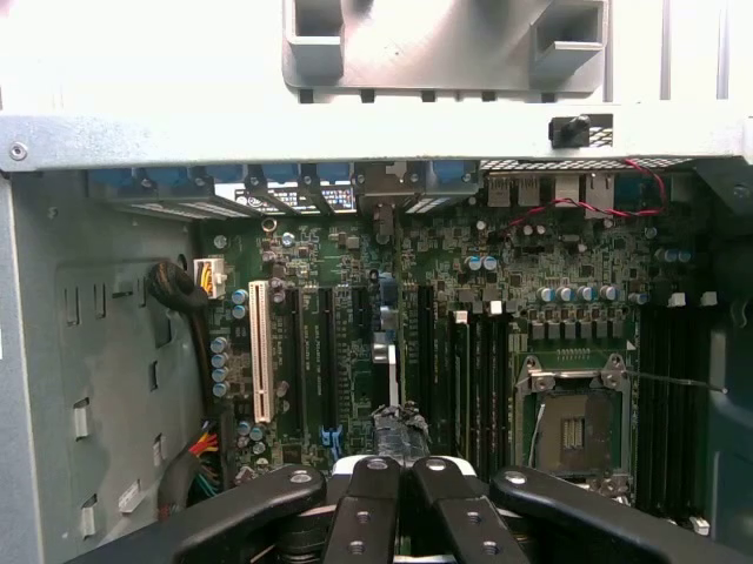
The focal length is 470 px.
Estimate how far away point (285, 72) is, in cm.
29.3
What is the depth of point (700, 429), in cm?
30.2
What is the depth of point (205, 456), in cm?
26.6
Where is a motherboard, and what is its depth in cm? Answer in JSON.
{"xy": [487, 316], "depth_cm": 28.7}
